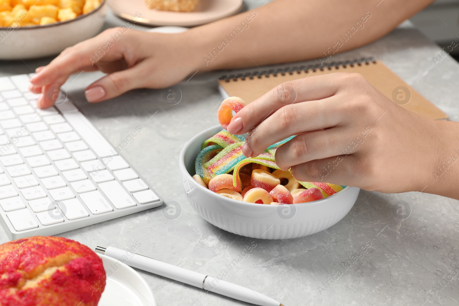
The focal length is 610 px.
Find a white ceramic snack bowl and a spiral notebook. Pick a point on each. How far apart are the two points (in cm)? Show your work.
White ceramic snack bowl: at (259, 213), depth ≈ 39.2 cm
Spiral notebook: at (361, 67), depth ≈ 60.8 cm
Gap across the image ≈ 16.7 cm
Depth gap = 60.8 − 39.2 = 21.6 cm
Straight-line distance = √(gap across the image² + depth gap²) = √(16.7² + 21.6²) = 27.3 cm
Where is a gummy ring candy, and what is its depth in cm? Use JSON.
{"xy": [229, 109], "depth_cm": 41.8}
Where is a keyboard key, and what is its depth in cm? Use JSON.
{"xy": [90, 134], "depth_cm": 50.7}
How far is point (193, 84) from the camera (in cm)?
60.7
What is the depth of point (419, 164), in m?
0.418
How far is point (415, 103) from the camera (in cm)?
54.9
